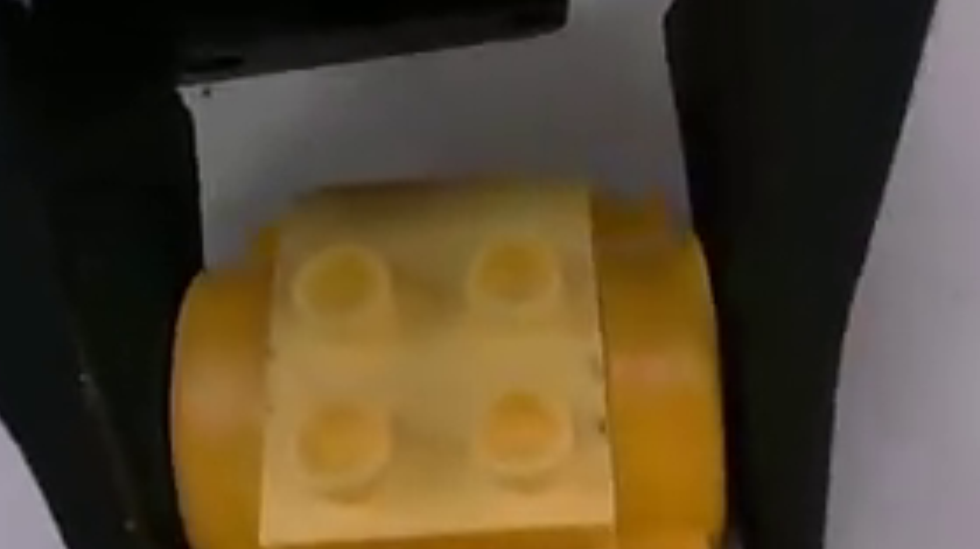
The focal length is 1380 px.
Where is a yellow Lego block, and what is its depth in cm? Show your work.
Location: (435, 326)
Edges: (266, 372), (602, 356)
Apparent size = √((602 - 266)² + (372 - 356)²) = 336 px
Actual size ≈ 3.0 cm
Distance = focal length · actual size / apparent size = 1380 · 3.0 / 336 = 12.3 cm
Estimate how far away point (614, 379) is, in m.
0.125
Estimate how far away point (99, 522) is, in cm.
12.9
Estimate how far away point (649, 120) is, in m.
0.193
